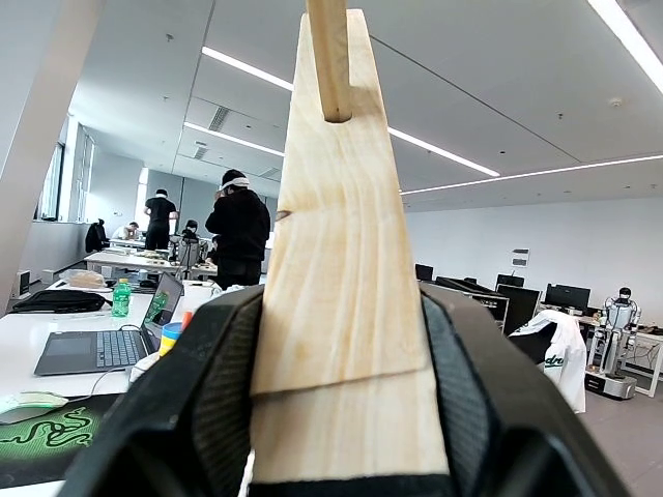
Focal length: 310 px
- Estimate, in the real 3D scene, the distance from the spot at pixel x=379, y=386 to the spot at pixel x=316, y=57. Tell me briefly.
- I'd say 4.1 inches.
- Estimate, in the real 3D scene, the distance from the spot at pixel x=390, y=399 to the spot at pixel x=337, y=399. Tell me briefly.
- I'd say 0.5 inches.
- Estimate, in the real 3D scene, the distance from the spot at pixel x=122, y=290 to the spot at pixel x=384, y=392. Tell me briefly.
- I'd say 58.3 inches.
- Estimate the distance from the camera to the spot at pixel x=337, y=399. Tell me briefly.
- Estimated at 2.8 inches.
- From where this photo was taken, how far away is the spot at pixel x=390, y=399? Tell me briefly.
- I'd say 2.7 inches.
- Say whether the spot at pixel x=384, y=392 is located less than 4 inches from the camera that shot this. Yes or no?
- Yes
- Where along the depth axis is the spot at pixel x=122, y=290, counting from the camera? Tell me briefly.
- The spot at pixel x=122, y=290 sits about 49.7 inches away.
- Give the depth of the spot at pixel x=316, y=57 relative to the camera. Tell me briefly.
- Looks like 4.1 inches.
